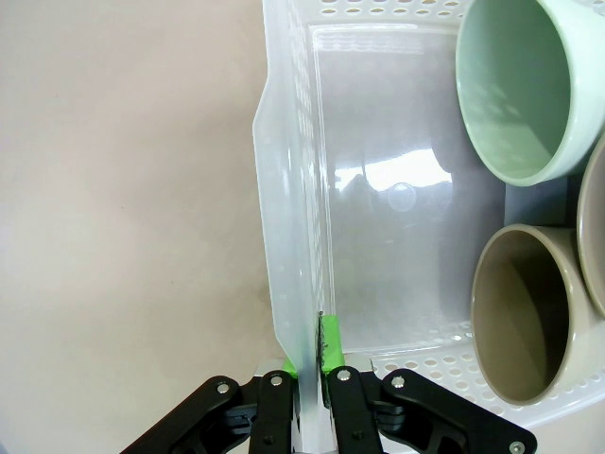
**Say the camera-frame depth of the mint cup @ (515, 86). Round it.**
Roughly 5 inches.

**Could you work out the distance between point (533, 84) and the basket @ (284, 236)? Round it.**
Roughly 5 inches.

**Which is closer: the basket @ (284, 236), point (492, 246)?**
The basket @ (284, 236).

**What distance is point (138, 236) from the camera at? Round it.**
Roughly 7 inches.

